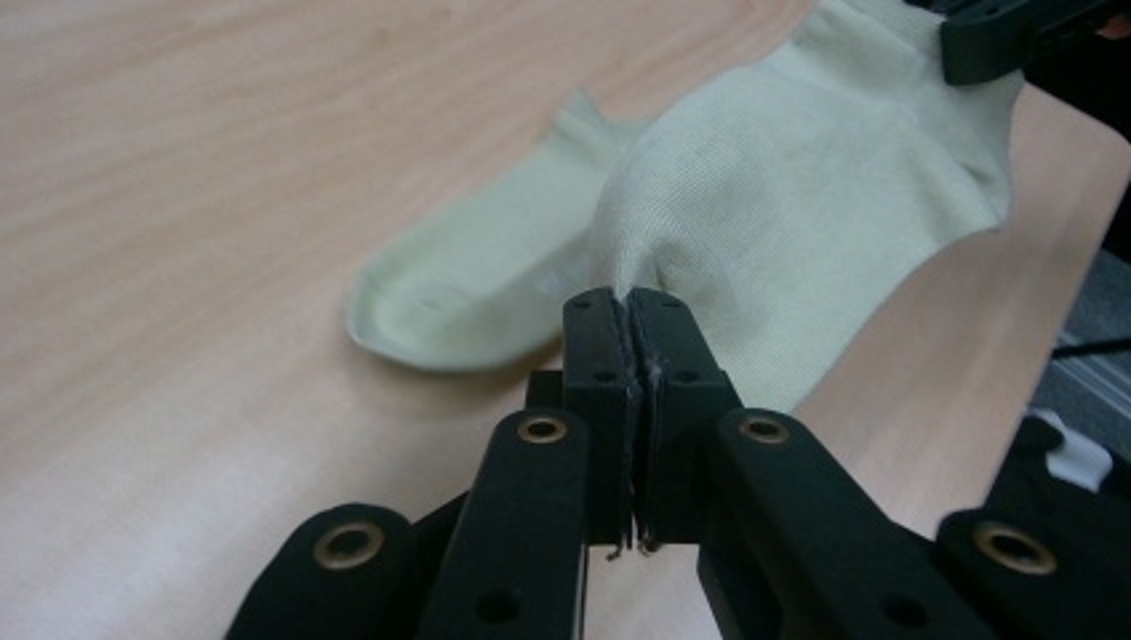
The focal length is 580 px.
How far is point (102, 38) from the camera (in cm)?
27.6
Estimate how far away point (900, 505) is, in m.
0.205
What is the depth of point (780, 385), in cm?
12.4
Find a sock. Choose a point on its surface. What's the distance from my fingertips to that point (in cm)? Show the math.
Where the fingertips would meet: pixel (615, 359), depth ≈ 11.4 cm
Sock: pixel (801, 172), depth ≈ 15.0 cm
Forward = object depth - fingertip depth = 15.0 - 11.4 = 3.6 cm
Right of the fingertips ≈ 5.2 cm
Down from the fingertips ≈ -4.6 cm
Total distance = sqrt(forward^2 + right^2 + down^2) = sqrt(3.6^2 + 5.2^2 + (-4.6)^2) = 7.8 cm
